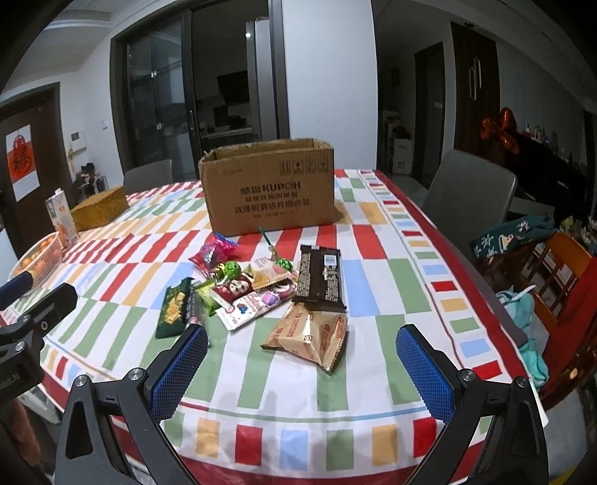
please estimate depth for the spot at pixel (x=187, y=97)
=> approx. 1.277 metres
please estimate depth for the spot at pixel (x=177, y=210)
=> approx. 0.573 metres
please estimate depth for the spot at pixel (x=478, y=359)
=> approx. 0.180 metres
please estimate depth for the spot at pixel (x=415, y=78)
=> approx. 2.322 metres
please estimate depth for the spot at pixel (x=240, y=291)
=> approx. 0.279 metres
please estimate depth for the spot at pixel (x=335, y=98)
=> approx. 1.222 metres
